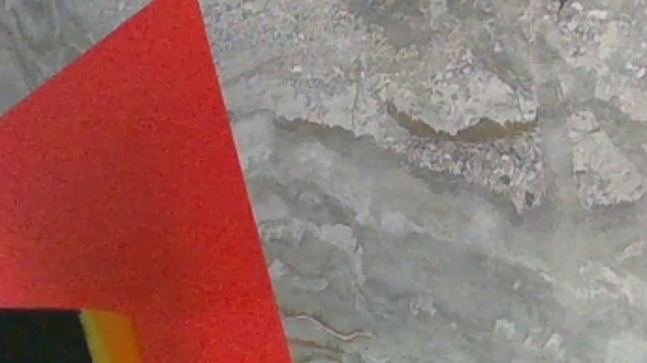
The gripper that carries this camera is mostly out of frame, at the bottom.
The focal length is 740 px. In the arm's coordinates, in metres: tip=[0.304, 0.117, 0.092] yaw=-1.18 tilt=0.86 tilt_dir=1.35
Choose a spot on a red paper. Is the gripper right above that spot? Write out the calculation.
Red paper: at (111, 192)
Going straight down, the gripper lands at: (598, 251)
Gap right in the picture: about -0.178 m
Gap up in the picture: about -0.002 m
Picture right, in the arm's axes = (cos(yaw), sin(yaw)) = (cos(-1.18), sin(-1.18)) = (0.381, -0.925)
Picture up, in the arm's axes = (-sin(yaw), cos(yaw)) = (0.925, 0.381)
Move = gap right * picture right + gap up * picture up = -0.178 * (0.381, -0.925) + (-0.002) * (0.925, 0.381) = (-0.070, 0.164) m
New position = tip + move = (0.304, 0.117) + (-0.070, 0.164) = (0.234, 0.281) m
Length of the move = sqrt((-0.070)^2 + 0.164^2) = 0.178 m
Lined up (within 0.02 m)? 0.178 >= 0.02, so no
